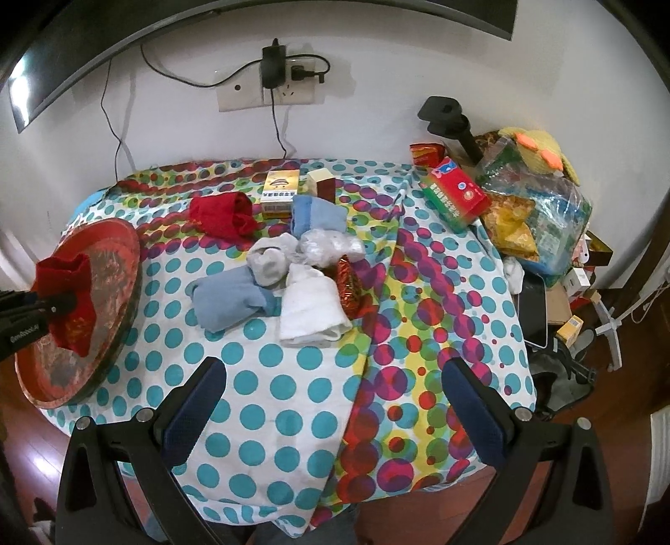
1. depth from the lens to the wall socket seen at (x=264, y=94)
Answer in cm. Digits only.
33.4
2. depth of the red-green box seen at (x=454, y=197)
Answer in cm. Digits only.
33.5
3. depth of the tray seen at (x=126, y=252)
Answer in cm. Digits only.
30.8
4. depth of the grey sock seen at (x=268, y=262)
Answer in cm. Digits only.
25.8
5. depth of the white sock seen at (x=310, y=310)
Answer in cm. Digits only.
22.5
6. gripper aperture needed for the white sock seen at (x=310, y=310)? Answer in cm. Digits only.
5.8
